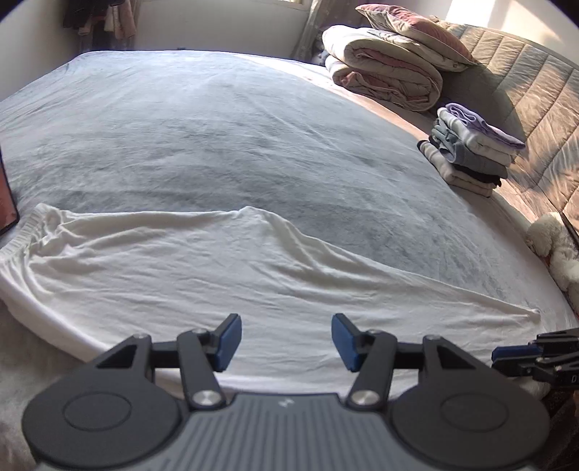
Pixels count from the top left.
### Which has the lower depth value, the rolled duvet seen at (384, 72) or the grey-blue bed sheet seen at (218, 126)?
The grey-blue bed sheet.

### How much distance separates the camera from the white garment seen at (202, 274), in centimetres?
22.0 cm.

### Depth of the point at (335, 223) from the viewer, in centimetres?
32.2 cm.

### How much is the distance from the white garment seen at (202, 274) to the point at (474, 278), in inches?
14.5 in.

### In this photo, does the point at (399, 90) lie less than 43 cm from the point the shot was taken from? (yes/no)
No.

